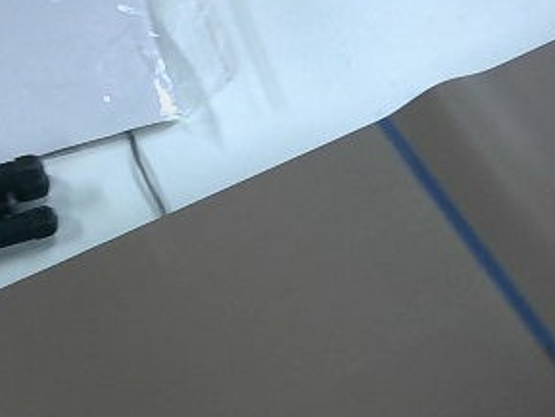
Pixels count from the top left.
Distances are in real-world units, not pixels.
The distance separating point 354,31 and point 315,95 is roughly 3.4 inches.
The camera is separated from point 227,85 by 32.4 inches.
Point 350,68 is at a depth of 32.8 inches.
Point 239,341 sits 22.4 inches from the camera.
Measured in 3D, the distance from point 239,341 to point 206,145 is 10.3 inches.
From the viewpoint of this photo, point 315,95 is 32.1 inches away.
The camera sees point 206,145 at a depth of 31.0 inches.
